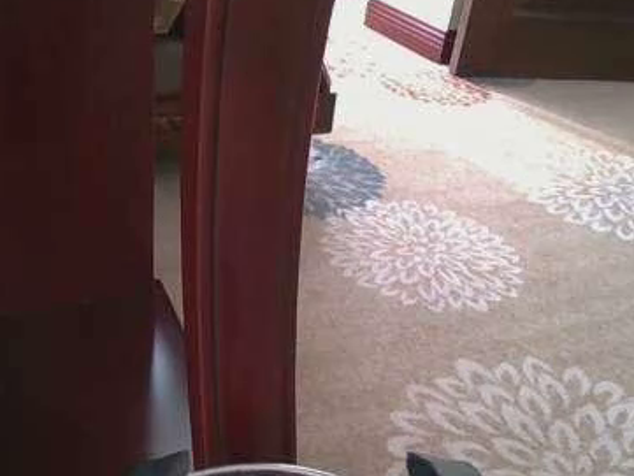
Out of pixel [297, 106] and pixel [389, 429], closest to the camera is pixel [297, 106].
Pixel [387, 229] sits 117.0 cm from the camera.
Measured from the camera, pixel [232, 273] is 42.0 cm away.
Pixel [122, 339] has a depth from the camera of 74.5 cm.
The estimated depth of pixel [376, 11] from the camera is 229.4 cm.
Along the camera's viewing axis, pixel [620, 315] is 103.4 cm out.
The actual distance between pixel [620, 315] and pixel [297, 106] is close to 81.9 cm.
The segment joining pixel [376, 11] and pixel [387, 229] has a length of 132.8 cm.
